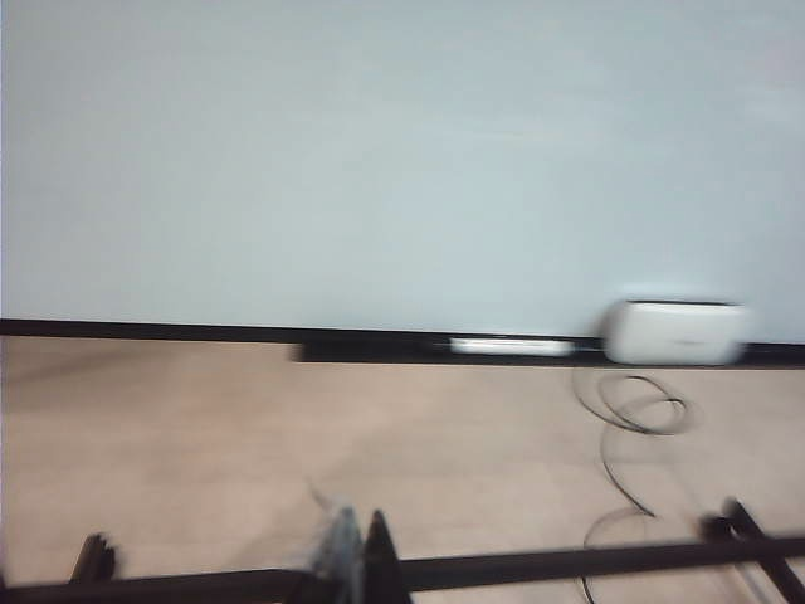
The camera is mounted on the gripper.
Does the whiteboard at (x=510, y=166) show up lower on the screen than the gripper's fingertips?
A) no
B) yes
A)
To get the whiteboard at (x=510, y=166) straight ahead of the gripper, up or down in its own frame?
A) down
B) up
A)
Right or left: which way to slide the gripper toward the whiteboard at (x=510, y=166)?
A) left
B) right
B)
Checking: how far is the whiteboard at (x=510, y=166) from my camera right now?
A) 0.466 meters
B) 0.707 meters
A)
